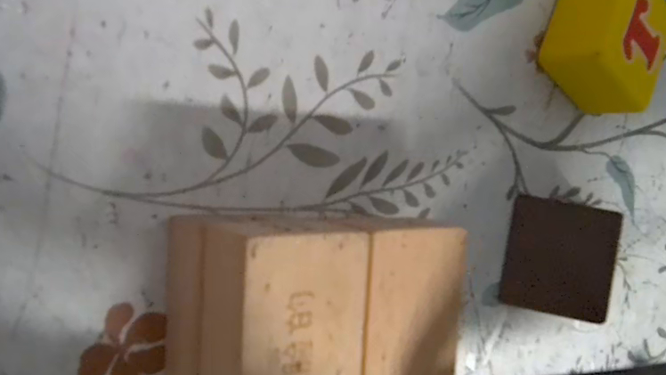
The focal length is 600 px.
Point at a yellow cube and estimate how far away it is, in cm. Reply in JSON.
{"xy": [609, 29], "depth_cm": 15.4}
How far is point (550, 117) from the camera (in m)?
0.175
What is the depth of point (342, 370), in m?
0.102
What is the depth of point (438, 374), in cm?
11.6
